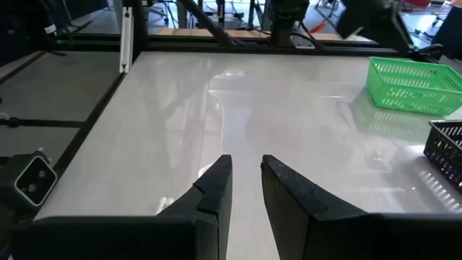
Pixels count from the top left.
### Measure how far the black basket at (x=443, y=150) is from the gripper's fingertips.
That's about 337 millimetres.

